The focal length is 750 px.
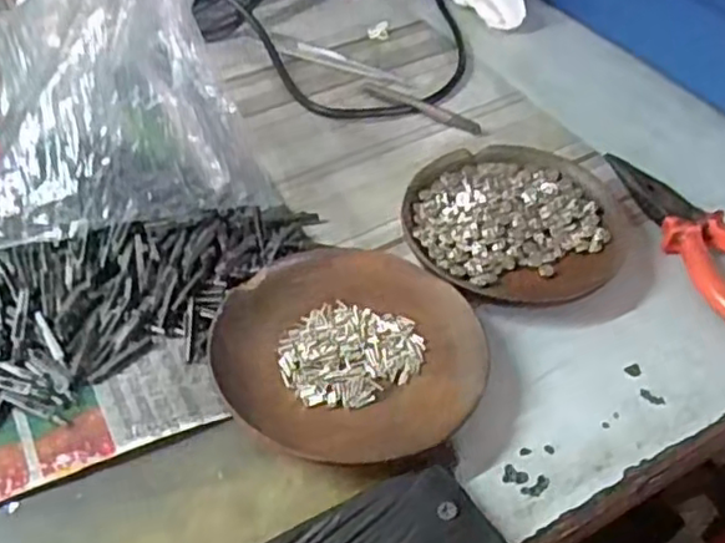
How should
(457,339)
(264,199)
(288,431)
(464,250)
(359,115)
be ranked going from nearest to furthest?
(288,431), (457,339), (464,250), (264,199), (359,115)

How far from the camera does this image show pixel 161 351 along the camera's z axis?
33.7cm

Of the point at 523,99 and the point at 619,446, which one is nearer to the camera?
the point at 619,446

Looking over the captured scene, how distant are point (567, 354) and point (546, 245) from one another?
63 mm

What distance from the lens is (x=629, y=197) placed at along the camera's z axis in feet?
1.369

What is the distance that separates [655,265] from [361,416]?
0.593 ft

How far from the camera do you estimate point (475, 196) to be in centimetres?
39.4

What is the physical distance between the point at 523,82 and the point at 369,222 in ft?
0.574

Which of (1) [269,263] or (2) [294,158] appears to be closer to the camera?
(1) [269,263]

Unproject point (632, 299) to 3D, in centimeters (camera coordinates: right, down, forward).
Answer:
(13.3, 1.4, 36.4)

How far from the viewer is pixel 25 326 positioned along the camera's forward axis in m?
0.337

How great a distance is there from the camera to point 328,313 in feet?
1.126

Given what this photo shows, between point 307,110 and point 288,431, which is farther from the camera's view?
point 307,110

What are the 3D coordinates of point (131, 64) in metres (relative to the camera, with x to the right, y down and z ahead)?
(-0.106, -0.095, 0.368)

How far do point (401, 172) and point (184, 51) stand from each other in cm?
12.7

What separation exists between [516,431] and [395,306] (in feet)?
0.261

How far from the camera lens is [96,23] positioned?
367 millimetres

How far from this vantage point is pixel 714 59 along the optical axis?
0.475 metres

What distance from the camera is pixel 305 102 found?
0.481 metres

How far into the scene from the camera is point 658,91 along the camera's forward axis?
19.78 inches

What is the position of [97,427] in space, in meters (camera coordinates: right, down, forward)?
(-0.106, 0.063, 0.308)

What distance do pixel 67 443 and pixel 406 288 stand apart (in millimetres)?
158

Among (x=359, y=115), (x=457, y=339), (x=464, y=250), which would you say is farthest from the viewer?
(x=359, y=115)
